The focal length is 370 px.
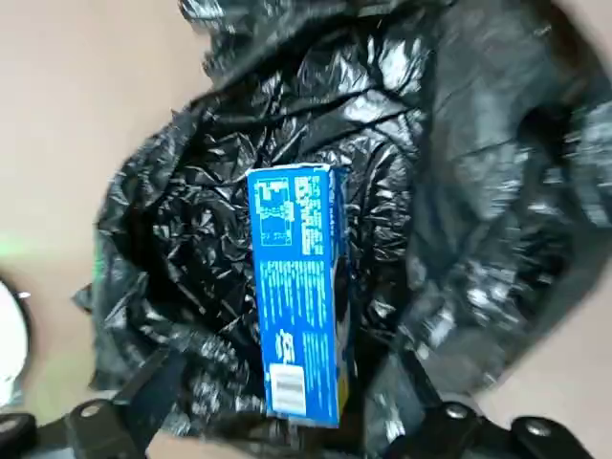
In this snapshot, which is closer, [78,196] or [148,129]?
[148,129]

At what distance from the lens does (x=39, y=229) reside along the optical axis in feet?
1.263

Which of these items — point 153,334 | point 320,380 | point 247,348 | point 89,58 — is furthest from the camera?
point 89,58

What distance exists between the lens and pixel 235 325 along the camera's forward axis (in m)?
0.315

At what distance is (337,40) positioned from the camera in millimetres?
254

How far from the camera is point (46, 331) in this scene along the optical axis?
0.409 m

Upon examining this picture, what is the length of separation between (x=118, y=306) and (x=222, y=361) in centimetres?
9.1

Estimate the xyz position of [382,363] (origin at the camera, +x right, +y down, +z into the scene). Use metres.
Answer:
(0.041, 0.071, 0.204)

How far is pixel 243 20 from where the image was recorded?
28.1 centimetres

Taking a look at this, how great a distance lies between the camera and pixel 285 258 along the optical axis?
0.805 ft

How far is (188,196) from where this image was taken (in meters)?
0.311

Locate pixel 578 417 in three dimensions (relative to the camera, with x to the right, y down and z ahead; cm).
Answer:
(19.7, 13.3, 26.8)

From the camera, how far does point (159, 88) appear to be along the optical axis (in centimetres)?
31.7

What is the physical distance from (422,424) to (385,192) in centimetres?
20.3

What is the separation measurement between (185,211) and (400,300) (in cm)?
19.1

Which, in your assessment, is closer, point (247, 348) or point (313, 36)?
point (313, 36)

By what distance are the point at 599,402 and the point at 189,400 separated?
30.1cm
